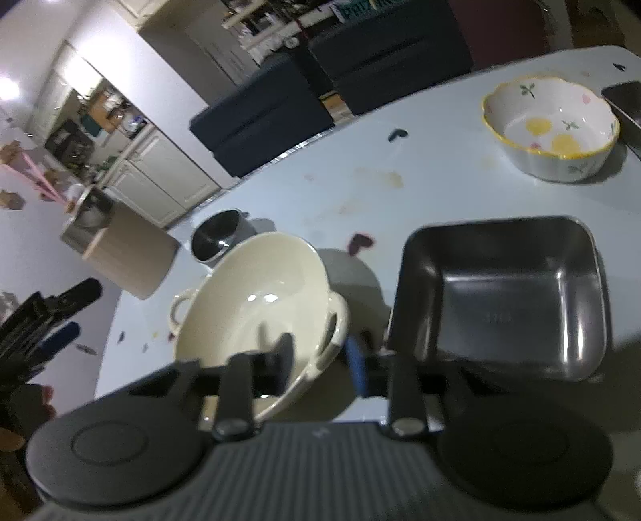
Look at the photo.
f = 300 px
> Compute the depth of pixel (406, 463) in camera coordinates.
Close to 4.5 centimetres.
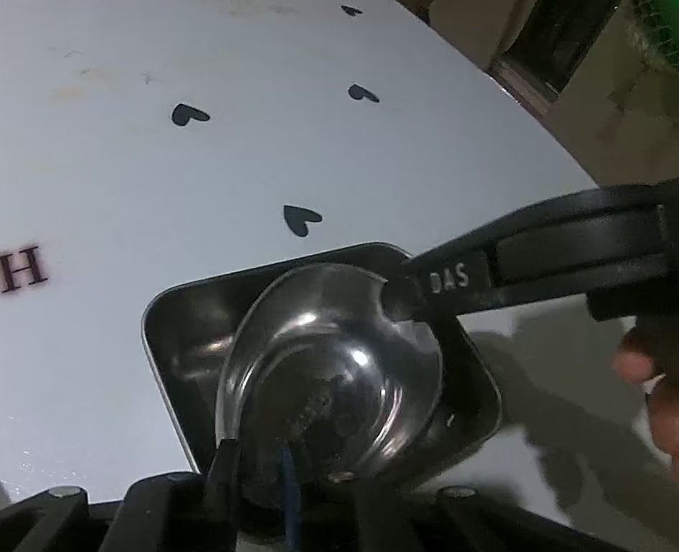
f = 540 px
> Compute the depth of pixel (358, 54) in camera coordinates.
Close to 50.1 centimetres.
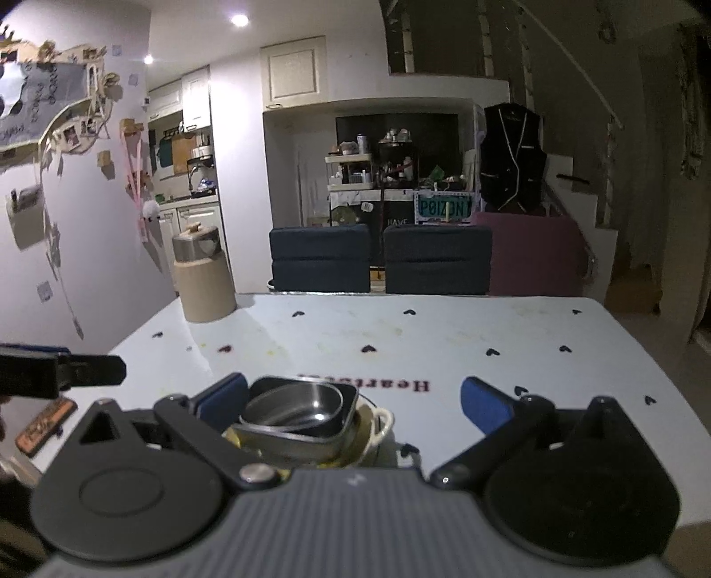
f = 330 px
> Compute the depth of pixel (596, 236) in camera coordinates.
Close to 193.4 centimetres.
